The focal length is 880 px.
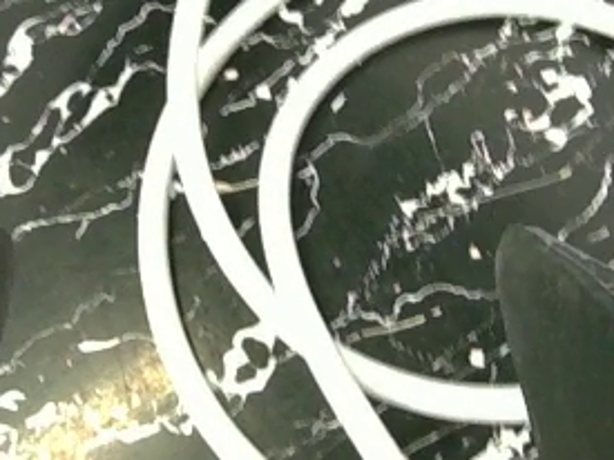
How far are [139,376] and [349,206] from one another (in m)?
0.126

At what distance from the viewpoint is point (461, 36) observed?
0.457 m

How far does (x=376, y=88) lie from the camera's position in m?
0.449

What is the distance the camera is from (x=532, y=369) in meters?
0.131

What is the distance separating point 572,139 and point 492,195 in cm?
5.0

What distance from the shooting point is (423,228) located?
41.9cm

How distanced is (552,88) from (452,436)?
179 millimetres

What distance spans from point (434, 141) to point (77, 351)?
7.81 inches

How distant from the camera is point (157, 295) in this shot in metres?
0.402

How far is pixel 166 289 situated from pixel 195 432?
0.210 ft

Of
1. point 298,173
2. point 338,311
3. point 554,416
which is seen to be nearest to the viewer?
point 554,416

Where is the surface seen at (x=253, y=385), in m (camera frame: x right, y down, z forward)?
(-0.024, 0.068, 0.397)

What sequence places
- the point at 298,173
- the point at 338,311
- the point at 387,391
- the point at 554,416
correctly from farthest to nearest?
the point at 298,173
the point at 338,311
the point at 387,391
the point at 554,416

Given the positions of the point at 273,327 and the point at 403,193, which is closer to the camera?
the point at 273,327

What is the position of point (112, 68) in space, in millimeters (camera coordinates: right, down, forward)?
(-106, -88, 464)

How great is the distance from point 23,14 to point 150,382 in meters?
0.227

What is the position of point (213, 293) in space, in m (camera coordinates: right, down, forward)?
(-0.044, 0.029, 0.413)

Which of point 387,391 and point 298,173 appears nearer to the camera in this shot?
point 387,391

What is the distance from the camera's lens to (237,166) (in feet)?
1.435

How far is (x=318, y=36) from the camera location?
18.21 inches

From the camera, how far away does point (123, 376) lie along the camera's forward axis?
40.2 cm

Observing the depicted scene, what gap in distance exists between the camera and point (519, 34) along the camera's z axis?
455mm

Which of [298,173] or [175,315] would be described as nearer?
[175,315]
